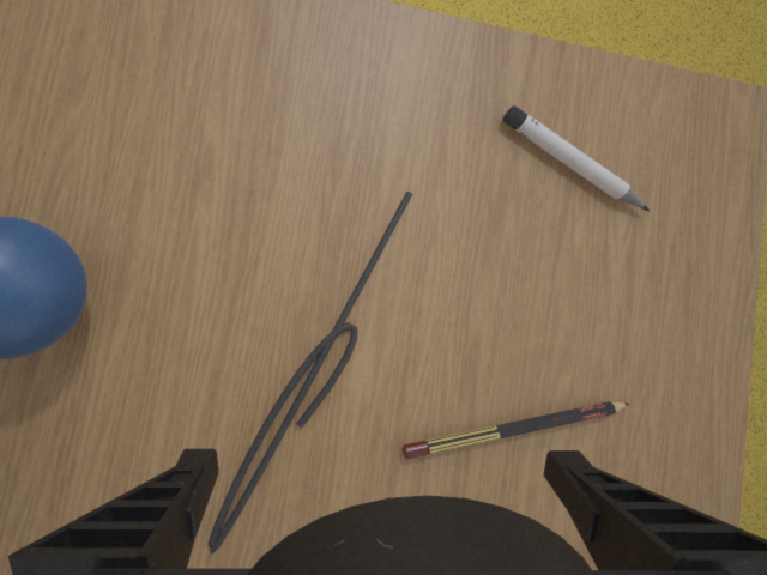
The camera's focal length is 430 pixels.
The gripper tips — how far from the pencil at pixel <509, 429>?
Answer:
14.0 cm from the fingertips.
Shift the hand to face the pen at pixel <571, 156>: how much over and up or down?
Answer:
Jog 12.6 cm right and 9.3 cm up.
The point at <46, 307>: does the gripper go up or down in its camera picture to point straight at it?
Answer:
Up, in the camera frame.
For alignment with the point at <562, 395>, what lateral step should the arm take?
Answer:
Something like 12.2 cm right.
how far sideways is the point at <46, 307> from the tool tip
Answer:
Estimate: 13.6 cm left.
